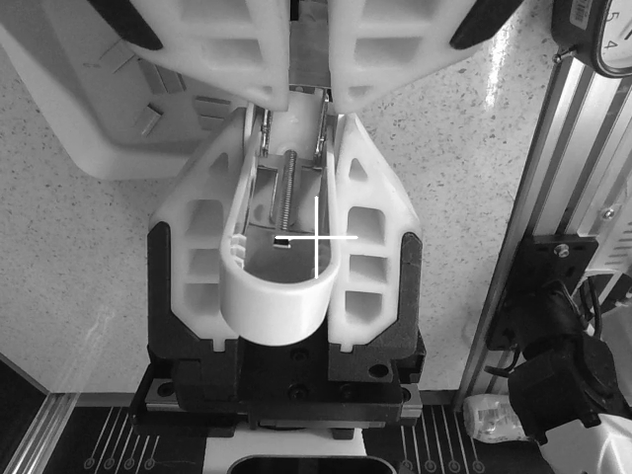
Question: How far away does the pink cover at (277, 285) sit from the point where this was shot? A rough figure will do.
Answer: 0.06 meters from the camera.

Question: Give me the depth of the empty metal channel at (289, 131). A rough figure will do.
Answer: 0.11 meters or so.

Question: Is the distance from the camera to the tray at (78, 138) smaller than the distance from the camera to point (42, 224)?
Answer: yes

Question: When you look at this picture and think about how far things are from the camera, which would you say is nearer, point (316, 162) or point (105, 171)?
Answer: Should be point (316, 162).

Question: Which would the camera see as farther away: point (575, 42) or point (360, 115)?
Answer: Point (360, 115) is farther.

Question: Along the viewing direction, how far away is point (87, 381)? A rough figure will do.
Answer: That's 0.65 meters.

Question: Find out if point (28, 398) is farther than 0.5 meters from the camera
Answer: yes

